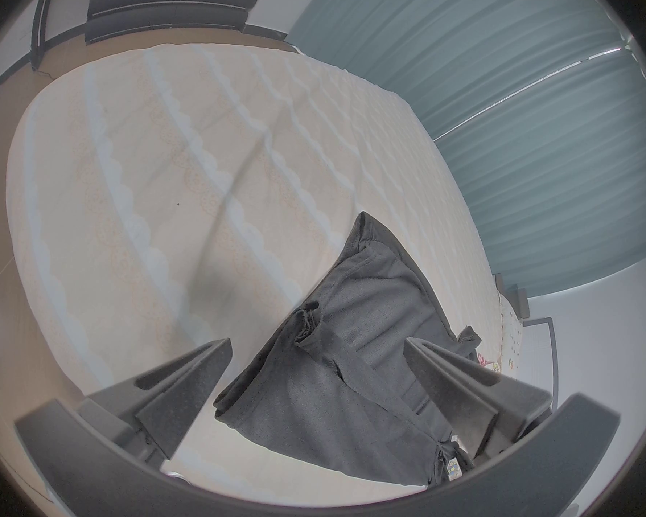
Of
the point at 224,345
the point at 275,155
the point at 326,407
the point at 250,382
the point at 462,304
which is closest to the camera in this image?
the point at 224,345

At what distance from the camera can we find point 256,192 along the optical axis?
6.34 inches

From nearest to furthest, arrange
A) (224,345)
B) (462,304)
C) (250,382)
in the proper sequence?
1. (224,345)
2. (250,382)
3. (462,304)

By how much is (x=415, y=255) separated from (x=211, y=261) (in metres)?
0.31

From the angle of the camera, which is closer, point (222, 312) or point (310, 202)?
point (222, 312)

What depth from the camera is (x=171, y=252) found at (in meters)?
0.11

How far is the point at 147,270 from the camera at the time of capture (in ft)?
0.31

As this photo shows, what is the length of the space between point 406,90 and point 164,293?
1.70m

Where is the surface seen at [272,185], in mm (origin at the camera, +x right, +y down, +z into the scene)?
(-49, -71, 174)

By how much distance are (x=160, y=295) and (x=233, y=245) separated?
64 millimetres

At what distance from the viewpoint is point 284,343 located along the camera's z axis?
0.14 metres

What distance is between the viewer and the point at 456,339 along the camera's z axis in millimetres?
350

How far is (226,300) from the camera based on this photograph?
0.13m

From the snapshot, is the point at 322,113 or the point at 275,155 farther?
the point at 322,113

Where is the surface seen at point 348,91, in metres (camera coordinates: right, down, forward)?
(0.068, -0.416, 0.370)

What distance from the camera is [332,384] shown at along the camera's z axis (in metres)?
0.15

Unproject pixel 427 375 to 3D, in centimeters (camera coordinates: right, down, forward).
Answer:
(4.8, 5.4, 7.3)

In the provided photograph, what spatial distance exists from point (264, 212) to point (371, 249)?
0.409 ft

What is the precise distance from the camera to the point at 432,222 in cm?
42.5

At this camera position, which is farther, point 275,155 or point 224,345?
point 275,155

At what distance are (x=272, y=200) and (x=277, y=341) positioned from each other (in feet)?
0.41

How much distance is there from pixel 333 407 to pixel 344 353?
0.172 feet

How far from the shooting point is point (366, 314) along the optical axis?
20.1 centimetres
